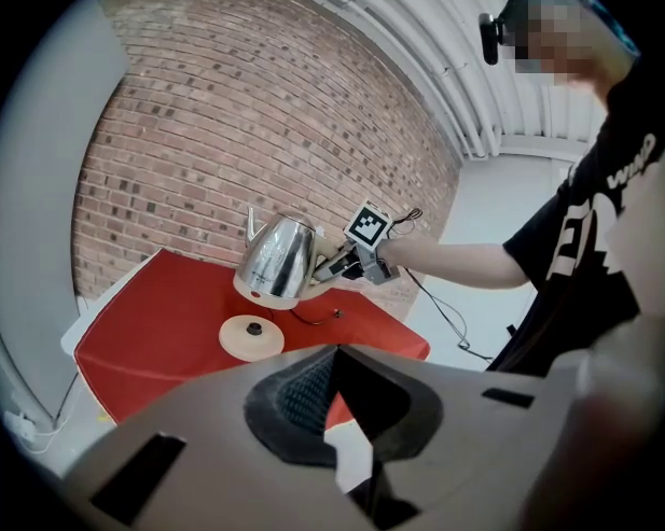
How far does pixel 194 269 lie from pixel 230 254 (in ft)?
0.638

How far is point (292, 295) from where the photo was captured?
1.038ft

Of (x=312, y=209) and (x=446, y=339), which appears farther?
(x=446, y=339)

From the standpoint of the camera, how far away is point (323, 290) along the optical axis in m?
0.369

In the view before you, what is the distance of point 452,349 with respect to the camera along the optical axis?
1.332 m

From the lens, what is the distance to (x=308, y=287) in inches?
14.06

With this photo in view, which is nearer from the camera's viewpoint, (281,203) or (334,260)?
(334,260)

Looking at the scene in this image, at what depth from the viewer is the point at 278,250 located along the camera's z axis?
0.297m

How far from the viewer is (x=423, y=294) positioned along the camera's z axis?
1.718 metres

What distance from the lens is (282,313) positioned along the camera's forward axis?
54.5 cm

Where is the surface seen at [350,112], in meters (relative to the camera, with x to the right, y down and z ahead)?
(0.107, -0.910, 0.744)

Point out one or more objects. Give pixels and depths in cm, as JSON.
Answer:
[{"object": "kettle", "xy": [275, 262], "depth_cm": 29.4}]

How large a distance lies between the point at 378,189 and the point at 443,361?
177.0 cm

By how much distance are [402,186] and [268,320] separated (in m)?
1.254

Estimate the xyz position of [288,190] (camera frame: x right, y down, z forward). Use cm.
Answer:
(-22.2, -37.7, 75.3)

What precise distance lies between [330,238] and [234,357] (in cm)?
78.8

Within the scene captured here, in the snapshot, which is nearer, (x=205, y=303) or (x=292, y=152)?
(x=205, y=303)

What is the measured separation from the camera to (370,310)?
918 millimetres
